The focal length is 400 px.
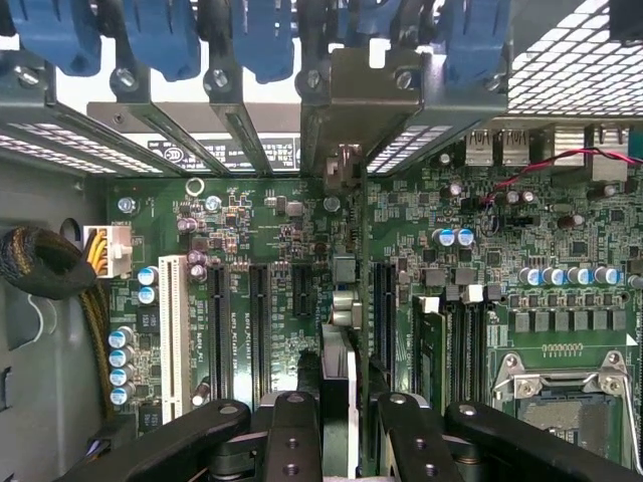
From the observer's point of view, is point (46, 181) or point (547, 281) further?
point (547, 281)

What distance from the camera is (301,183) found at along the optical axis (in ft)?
0.645

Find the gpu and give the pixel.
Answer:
(338, 302)

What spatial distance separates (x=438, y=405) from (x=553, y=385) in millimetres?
68

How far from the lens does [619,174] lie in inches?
6.88

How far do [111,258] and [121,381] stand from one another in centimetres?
6.1

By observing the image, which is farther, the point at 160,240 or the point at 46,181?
the point at 160,240

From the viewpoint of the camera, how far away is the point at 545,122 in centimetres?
16.8

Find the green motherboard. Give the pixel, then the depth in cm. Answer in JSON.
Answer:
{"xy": [251, 230], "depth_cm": 19.6}

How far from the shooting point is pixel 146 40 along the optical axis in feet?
0.241

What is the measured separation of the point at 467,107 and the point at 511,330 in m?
0.151

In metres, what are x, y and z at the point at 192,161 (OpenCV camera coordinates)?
(-0.057, -0.038, 0.176)

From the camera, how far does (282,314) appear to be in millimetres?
198

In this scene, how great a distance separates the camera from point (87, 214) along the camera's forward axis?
188 mm

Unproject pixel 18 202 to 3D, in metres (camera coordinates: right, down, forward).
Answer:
(-0.110, -0.016, 0.143)

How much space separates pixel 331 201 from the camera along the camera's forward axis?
196 mm

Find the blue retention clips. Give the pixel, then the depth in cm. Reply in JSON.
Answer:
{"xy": [162, 40], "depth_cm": 7.4}

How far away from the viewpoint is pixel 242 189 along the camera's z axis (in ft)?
0.642

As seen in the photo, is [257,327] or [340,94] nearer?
[340,94]

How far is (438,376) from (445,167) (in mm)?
101
